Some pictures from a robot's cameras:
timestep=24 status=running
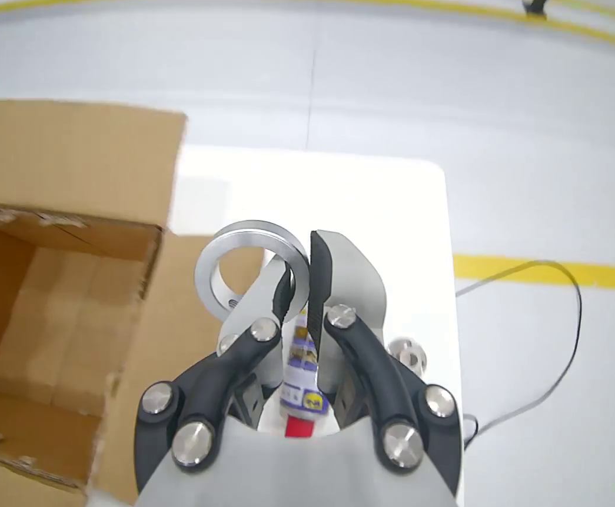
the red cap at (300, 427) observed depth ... 344 millimetres
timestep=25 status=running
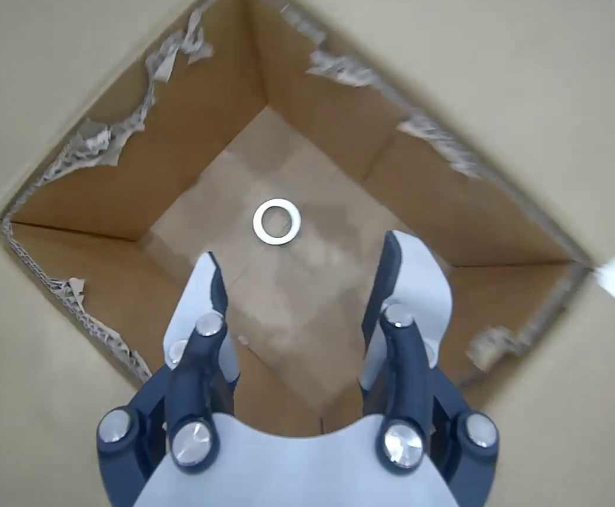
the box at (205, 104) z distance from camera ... 243 millimetres
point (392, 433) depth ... 66 millimetres
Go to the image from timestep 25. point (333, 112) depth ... 238 millimetres
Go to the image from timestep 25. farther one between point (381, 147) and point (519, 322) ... point (381, 147)
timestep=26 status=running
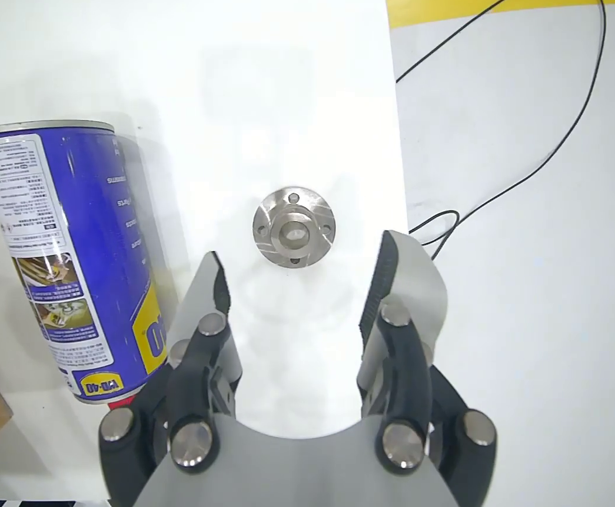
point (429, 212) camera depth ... 757 millimetres
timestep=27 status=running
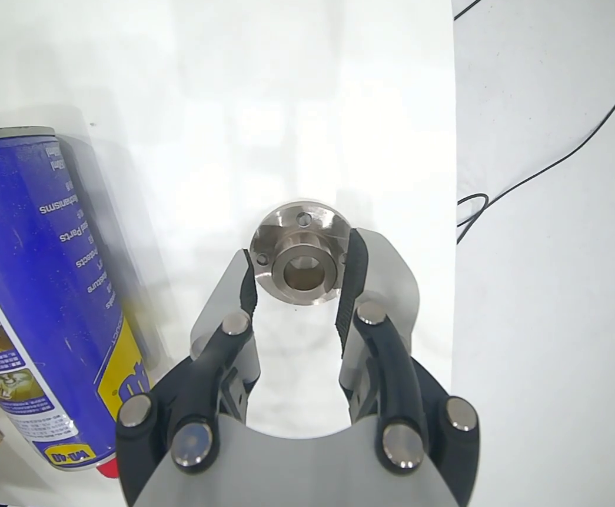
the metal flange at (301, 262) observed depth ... 129 millimetres
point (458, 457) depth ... 67 millimetres
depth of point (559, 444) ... 1033 millimetres
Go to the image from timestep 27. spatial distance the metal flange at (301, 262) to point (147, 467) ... 84 millimetres
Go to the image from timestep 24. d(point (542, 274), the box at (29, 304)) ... 1384 millimetres
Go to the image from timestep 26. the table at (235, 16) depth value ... 155 millimetres
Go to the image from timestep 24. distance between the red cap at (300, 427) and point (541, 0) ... 2514 millimetres
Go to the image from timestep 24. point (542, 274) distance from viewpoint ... 999 millimetres
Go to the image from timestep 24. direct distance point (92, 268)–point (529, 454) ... 1194 millimetres
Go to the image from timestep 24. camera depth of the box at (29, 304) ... 419 millimetres
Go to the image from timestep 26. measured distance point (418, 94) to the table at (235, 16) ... 649 millimetres
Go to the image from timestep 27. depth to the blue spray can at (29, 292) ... 107 millimetres
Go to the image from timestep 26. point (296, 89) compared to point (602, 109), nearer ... point (296, 89)
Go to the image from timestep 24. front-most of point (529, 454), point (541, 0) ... point (529, 454)
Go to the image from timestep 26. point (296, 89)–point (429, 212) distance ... 673 millimetres
